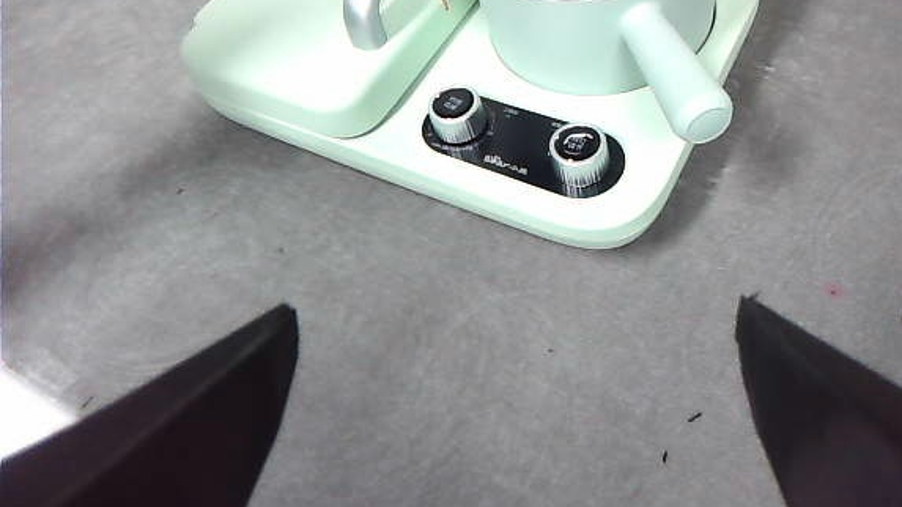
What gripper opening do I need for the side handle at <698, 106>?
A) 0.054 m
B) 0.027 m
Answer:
B
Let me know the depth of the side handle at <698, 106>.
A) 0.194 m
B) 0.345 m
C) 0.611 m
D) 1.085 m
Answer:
B
